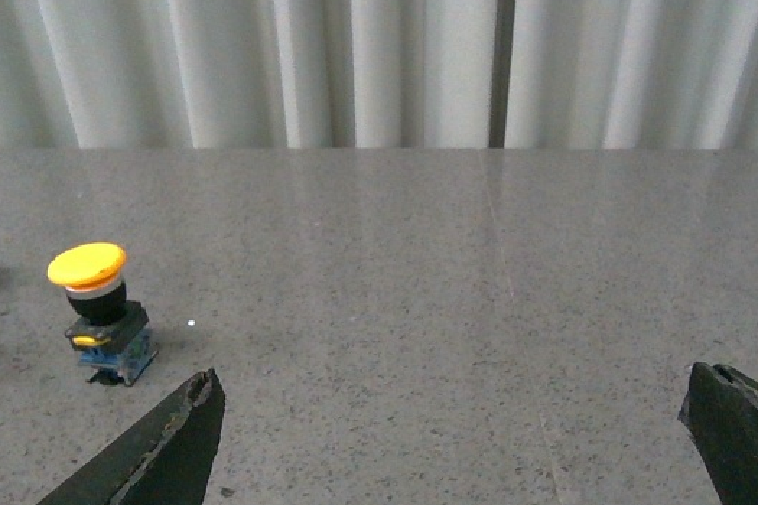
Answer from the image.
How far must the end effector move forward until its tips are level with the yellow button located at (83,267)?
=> 0.181 m
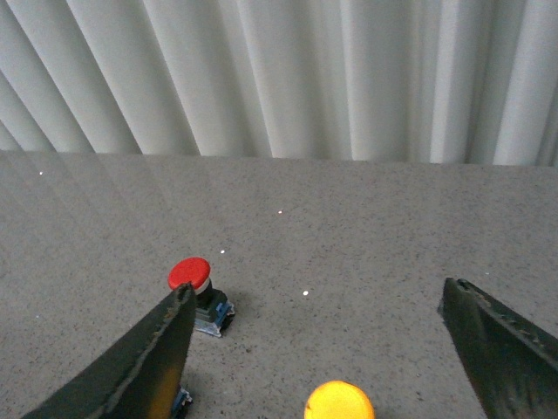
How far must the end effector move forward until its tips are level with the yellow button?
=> 0.043 m
